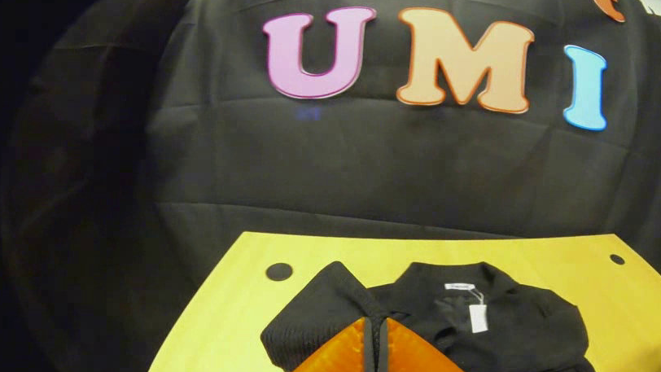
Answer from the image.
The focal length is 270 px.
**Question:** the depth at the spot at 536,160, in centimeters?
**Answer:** It's about 49.0 centimeters away.

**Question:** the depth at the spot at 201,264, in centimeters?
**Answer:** It's about 85.7 centimeters away.

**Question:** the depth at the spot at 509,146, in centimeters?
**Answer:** It's about 50.3 centimeters away.

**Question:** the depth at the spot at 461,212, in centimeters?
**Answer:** It's about 59.9 centimeters away.

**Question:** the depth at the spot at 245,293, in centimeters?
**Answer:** It's about 37.0 centimeters away.

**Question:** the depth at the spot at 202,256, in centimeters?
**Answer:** It's about 84.9 centimeters away.

